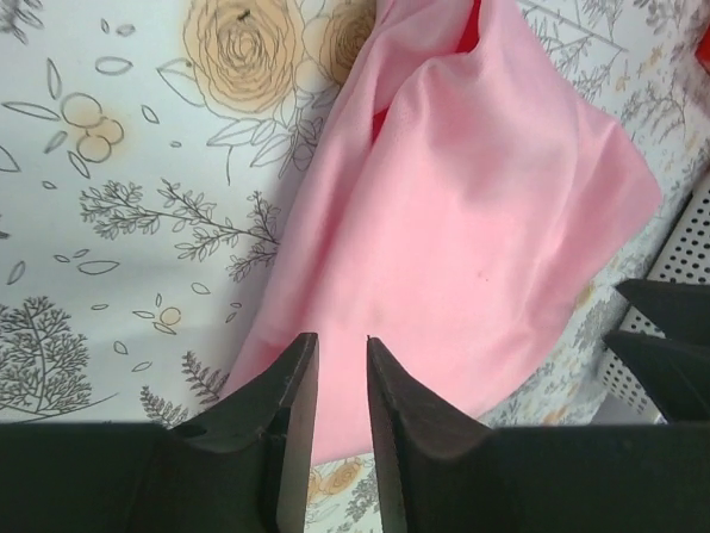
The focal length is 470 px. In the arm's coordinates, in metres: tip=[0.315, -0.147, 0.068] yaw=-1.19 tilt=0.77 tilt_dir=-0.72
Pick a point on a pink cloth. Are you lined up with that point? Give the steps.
Pink cloth: at (449, 235)
Spot straight below the gripper: (274, 298)
Error right in the image ≈ 0.090 m
Error up in the image ≈ 0.002 m
Image right, in the arm's axes = (cos(yaw), sin(yaw)) = (cos(-1.19), sin(-1.19)) = (0.372, -0.928)
Image up, in the arm's axes = (-sin(yaw), cos(yaw)) = (0.928, 0.372)
Move = error right * image right + error up * image up = 0.090 * (0.372, -0.928) + 0.002 * (0.928, 0.372) = (0.035, -0.083) m
Target = tip + move = (0.315, -0.147) + (0.035, -0.083) = (0.350, -0.230) m
Length of the move = sqrt(0.035^2 + (-0.083)^2) = 0.090 m
Lined up (within 0.02 m)? 0.090 >= 0.02, so no
